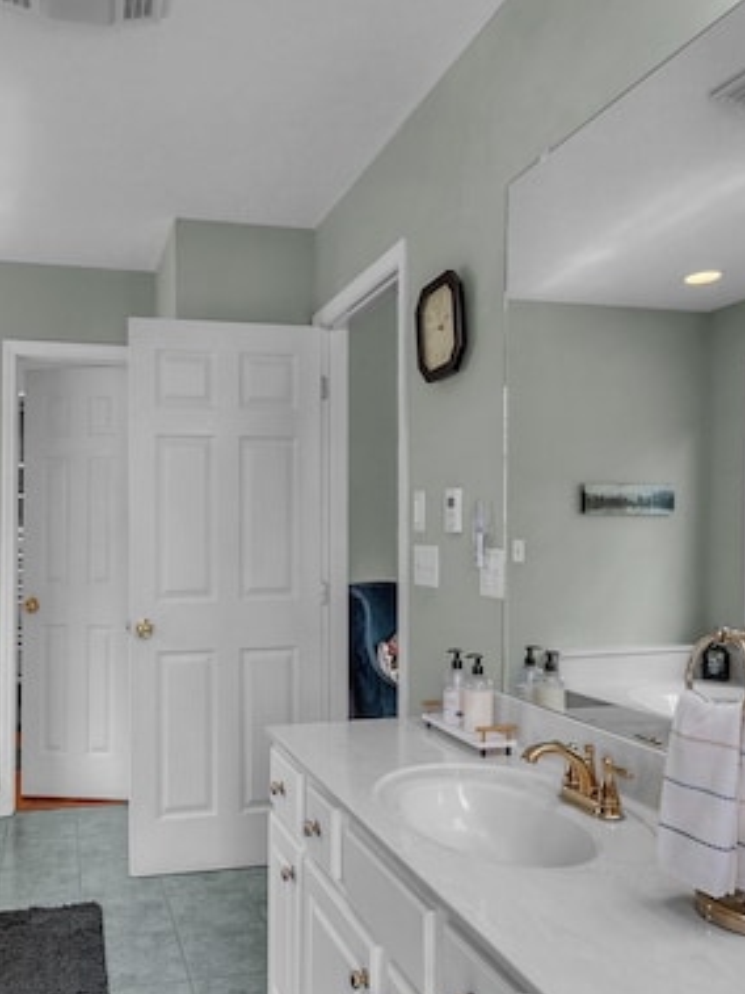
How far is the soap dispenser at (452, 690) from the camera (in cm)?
197.0
